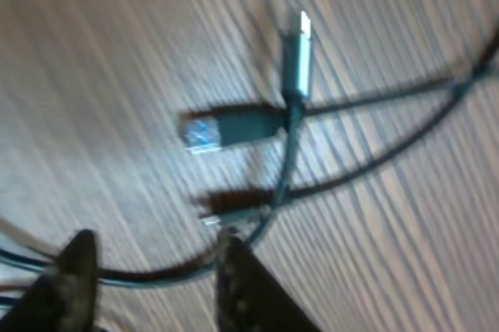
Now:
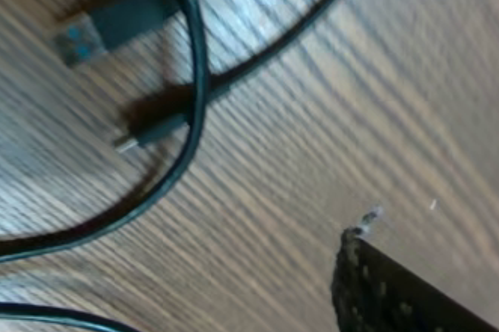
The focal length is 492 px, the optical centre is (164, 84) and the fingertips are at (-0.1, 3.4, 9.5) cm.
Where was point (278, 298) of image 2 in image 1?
out of view
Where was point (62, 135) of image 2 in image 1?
[162, 197]
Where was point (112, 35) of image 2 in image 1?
[227, 137]
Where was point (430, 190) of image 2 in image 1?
out of view
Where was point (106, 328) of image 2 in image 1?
out of view
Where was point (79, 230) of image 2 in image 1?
[145, 276]
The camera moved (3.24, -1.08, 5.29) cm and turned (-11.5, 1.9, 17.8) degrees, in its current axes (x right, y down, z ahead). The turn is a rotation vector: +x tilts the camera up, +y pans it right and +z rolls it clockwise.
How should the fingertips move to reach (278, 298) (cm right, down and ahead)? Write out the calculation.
Same point in image 1: out of view, so can't triangulate
Depth ~ 19.7 cm
Right of the camera = (x - centre x) * depth / focal length = (278 - 164) * 19.7 / 492 = 4.6 cm
Down from the camera = (y - centre y) * depth / focal length = (298 - 84) * 19.7 / 492 = 8.6 cm
From the fingertips = (right, down, depth) - fingertips = (4.6, 8.6, 19.7) - (-0.1, 3.4, 9.5) = (4.7, 5.2, 10.2) cm
Would the fingertips close on that exact spot? no
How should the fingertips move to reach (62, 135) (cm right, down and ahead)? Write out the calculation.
Same point in image 1: (162, 197)
Lens distortion: small
With the camera's turn undone = (162, 197) rotated by (11.5, -1.9, -17.8) degrees = (165, 96)
Disparity in x = 165 - 62 = 103 px
Pixels from centre = 165 - 164 = 1 px
Depth = (focal length * move right - pixels from centre * move ahead) / disparity = (492 * 3.24 - 1 * 5.29) / 103 = (1594.08 - 5.29) / 103 = 1588.79 / 103 = 15.4 cm
Right of the camera = (x - centre x) * depth / focal length = (62 - 164) * 15.4 / 492 = -3.2 cm
Down from the camera = (y - centre y) * depth / focal length = (135 - 84) * 15.4 / 492 = 1.6 cm
From the fingertips = (right, down, depth) - fingertips = (-3.2, 1.6, 15.4) - (-0.1, 3.4, 9.5) = (-3.1, -1.8, 5.9) cm
Would the fingertips close on that exact spot? no
